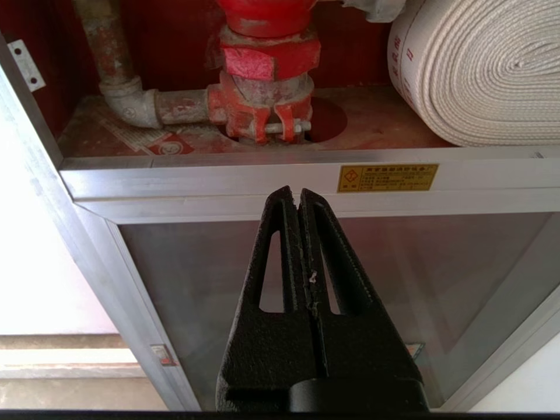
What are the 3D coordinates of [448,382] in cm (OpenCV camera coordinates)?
(33.7, 34.8, 77.0)

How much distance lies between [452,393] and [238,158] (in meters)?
0.752

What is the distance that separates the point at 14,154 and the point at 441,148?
39.2 cm

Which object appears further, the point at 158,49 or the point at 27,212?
the point at 27,212

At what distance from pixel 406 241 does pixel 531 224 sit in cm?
13.4

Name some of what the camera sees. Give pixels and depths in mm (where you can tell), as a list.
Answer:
- valve (269, 52): 324 mm
- shorter dark glass panel (443, 262)
- yellow label (387, 177): 364 mm

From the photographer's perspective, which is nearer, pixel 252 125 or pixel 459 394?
pixel 252 125

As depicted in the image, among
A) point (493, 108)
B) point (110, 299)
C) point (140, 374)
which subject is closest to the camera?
point (493, 108)

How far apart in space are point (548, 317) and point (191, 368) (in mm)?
581

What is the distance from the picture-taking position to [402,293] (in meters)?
0.514

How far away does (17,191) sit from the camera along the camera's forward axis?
0.648 m

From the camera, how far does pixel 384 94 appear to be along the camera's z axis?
45.3 cm

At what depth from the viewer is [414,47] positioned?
332 mm

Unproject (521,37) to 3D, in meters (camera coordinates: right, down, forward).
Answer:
(0.197, -0.141, 0.317)

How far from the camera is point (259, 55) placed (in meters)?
0.325

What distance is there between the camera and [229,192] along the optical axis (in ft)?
1.219

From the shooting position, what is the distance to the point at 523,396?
2.340ft

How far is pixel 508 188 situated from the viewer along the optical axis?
381mm
